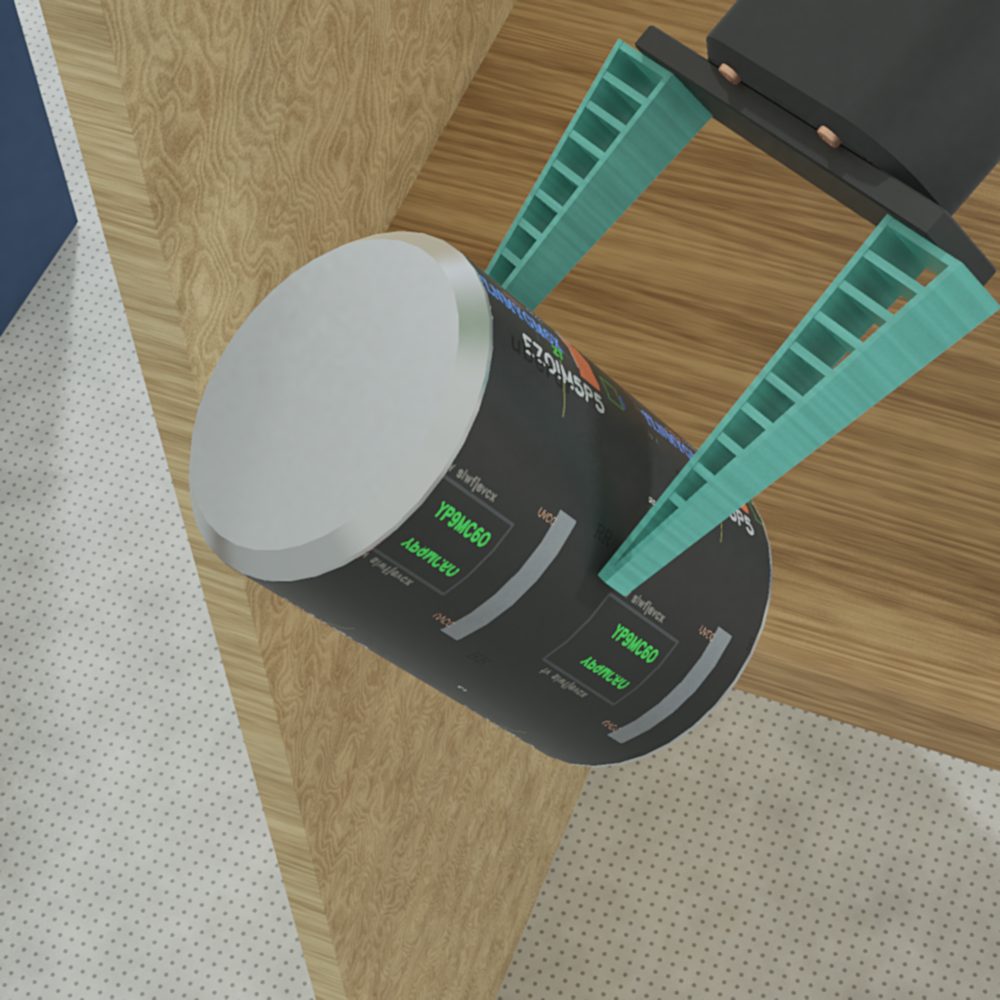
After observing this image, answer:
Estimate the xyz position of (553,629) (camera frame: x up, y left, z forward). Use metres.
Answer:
(-0.025, -0.010, 0.412)

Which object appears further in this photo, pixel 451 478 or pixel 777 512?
pixel 777 512

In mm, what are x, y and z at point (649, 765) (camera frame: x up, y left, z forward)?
(-205, -116, 1646)

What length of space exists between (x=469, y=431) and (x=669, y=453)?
2.63 inches

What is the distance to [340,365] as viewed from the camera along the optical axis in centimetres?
40.1

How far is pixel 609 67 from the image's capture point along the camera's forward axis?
46.7 cm

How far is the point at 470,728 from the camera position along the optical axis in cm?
122.3

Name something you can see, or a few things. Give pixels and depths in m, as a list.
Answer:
- can (469,502): 0.384 m

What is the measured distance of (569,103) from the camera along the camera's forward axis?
2.885ft

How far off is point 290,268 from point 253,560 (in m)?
0.375

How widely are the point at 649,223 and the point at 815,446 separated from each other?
448 mm

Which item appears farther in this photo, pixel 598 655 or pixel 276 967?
pixel 276 967

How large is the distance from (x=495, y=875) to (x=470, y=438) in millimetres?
1065

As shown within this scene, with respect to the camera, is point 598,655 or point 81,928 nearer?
point 598,655

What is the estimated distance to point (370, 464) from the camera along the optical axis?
1.258 feet

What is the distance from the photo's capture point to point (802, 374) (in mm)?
407

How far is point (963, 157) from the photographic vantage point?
40.4 centimetres

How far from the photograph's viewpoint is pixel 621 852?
160.4 cm
